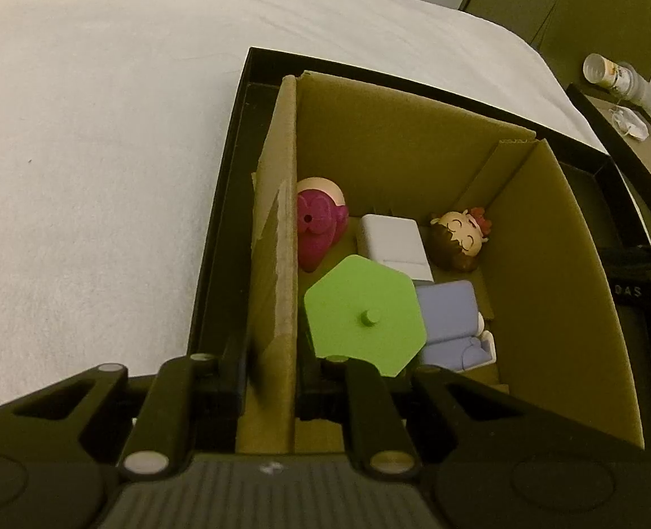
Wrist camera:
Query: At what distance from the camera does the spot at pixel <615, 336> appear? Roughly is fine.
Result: 160 mm
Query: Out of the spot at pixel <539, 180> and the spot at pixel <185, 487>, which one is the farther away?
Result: the spot at pixel <539, 180>
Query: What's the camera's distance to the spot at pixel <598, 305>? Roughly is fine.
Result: 172 mm
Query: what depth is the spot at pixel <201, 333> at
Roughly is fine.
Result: 200 mm
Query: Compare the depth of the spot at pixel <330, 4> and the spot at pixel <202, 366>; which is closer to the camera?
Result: the spot at pixel <202, 366>
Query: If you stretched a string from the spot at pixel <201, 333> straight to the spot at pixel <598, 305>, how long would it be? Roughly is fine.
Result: 196 mm
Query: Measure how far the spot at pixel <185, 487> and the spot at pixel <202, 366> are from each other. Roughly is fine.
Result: 46 mm
